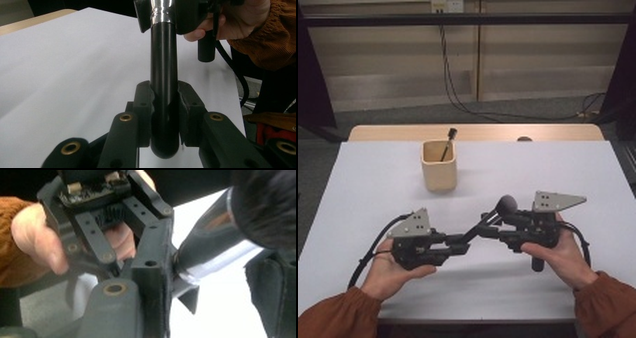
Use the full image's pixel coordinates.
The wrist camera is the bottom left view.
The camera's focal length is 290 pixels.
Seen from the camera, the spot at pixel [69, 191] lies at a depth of 0.201 m.
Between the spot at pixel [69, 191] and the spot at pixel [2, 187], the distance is 0.794 m.
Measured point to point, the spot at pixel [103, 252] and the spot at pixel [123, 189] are 0.059 m apart.
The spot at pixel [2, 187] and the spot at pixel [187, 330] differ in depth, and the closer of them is the spot at pixel [187, 330].
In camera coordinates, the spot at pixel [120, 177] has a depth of 0.212 m.
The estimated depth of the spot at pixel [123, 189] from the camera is 0.206 m.
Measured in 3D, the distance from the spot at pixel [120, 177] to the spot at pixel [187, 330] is 0.146 m.
